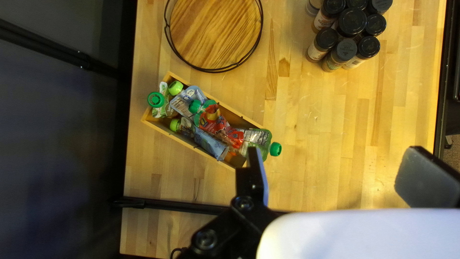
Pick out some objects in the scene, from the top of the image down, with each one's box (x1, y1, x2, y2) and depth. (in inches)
1. round wooden tray: [170, 0, 262, 72]; 24.8 in
2. spice jar: [332, 8, 367, 41]; 19.7 in
3. spice jar: [354, 14, 387, 43]; 20.2 in
4. spice jar: [306, 28, 338, 63]; 20.5 in
5. spice jar: [342, 36, 380, 70]; 20.2 in
6. spice jar: [322, 39, 357, 72]; 20.2 in
7. wooden box: [141, 71, 262, 170]; 23.8 in
8. food pouch: [168, 81, 208, 122]; 22.5 in
9. food pouch: [147, 82, 178, 118]; 19.6 in
10. food pouch: [194, 100, 244, 148]; 21.7 in
11. food pouch: [194, 126, 229, 161]; 22.2 in

